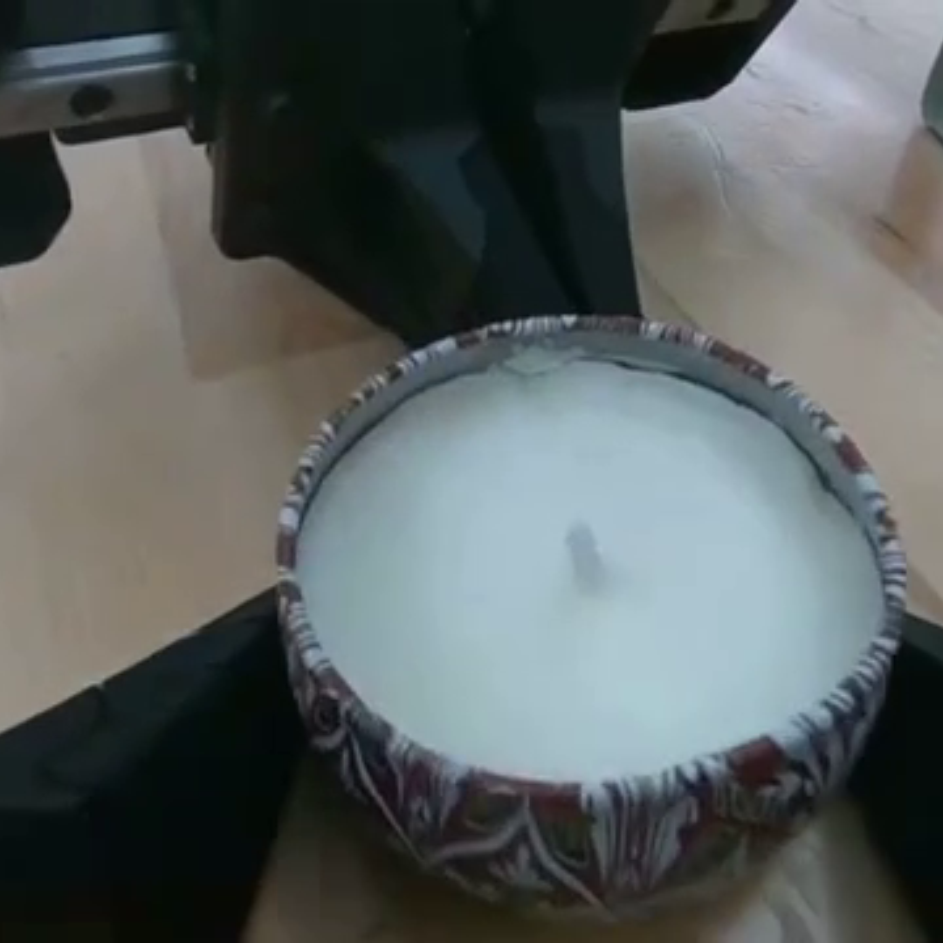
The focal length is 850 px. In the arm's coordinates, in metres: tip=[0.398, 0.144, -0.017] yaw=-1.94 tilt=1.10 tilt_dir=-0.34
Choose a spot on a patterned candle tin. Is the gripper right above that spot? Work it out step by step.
Patterned candle tin: pixel (588, 609)
Where the gripper would land: (573, 617)
Offset right in the image ≈ 0.001 m
Offset up in the image ≈ -0.010 m
Image right, in the arm's axes = (cos(yaw), sin(yaw)) = (cos(-1.94), sin(-1.94)) = (-0.361, -0.933)
Image up, in the arm's axes = (-sin(yaw), cos(yaw)) = (0.933, -0.361)
Move = offset right · image right + offset up · image up = 0.001 · (-0.361, -0.933) + (-0.010) · (0.933, -0.361) = (-0.010, 0.003) m
New position = tip + move = (0.398, 0.144) + (-0.010, 0.003) = (0.388, 0.147) m
Distance to move = √((-0.010)² + 0.003²) = 0.010 m
Lined up (within 0.02 m)? 0.010 < 0.02, so yes
